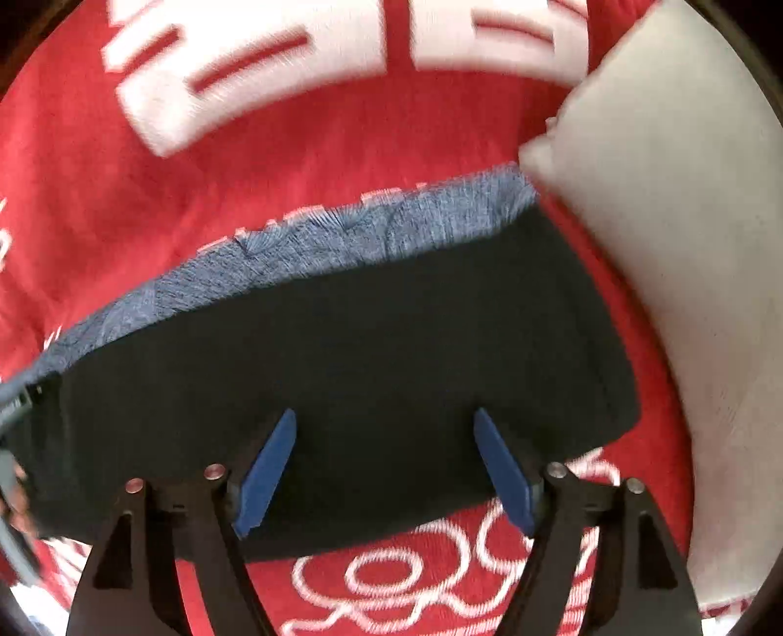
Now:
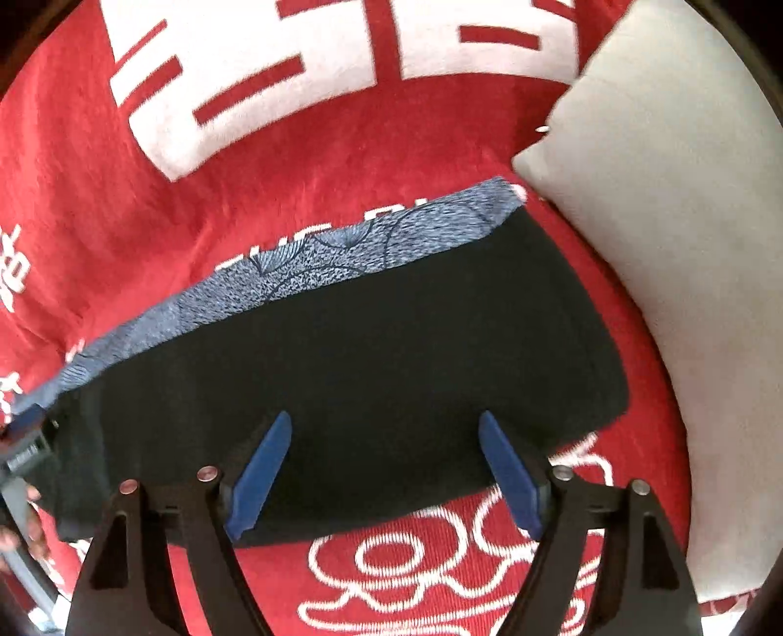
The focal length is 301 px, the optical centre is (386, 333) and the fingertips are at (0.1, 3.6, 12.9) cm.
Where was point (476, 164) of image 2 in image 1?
[481, 158]
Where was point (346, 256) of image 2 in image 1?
[342, 239]
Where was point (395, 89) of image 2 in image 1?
[402, 73]
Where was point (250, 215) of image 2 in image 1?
[239, 198]
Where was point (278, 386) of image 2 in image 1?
[272, 377]
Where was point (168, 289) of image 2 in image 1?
[148, 273]
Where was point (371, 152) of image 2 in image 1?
[372, 139]
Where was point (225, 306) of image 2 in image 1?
[205, 291]
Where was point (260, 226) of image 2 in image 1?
[248, 209]
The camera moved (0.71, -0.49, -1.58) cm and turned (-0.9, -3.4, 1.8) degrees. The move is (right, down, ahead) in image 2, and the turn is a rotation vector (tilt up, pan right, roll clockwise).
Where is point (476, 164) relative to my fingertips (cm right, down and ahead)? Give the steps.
Same point in image 1: (481, 158)
Lens distortion: significant, but it mostly cancels in the depth
With the camera's turn undone = (481, 158) rotated by (0.9, 3.4, -1.8) degrees = (496, 145)
Parallax in x = 496 - 476 = 20 px
Pixels from centre = 496 - 386 = 110 px
Depth = (focal length * move right - pixels from centre * move ahead) / parallax = (301 * 0.71 - 110 * (-1.58)) / 20 = (213.71 - (-173.8)) / 20 = 387.51 / 20 = 19.4 cm
Right of the camera ~ 6.8 cm
Down from the camera ~ -12.7 cm
Offset = (right, down, depth) - fingertips = (6.8, -12.7, 19.4) - (0.1, 3.6, 12.9) = (6.7, -16.3, 6.5) cm
Would the fingertips close on that exact spot? no
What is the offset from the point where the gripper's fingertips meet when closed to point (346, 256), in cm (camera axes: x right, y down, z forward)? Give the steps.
Same point in image 1: (342, 239)
Lens distortion: too large to triangulate
Depth by eye ~ 16.7 cm
Right of the camera ~ -2.3 cm
Down from the camera ~ -4.4 cm
Offset = (right, down, depth) - fingertips = (-2.3, -4.4, 16.7) - (0.1, 3.6, 12.9) = (-2.4, -8.0, 3.8) cm
Would the fingertips close on that exact spot? no
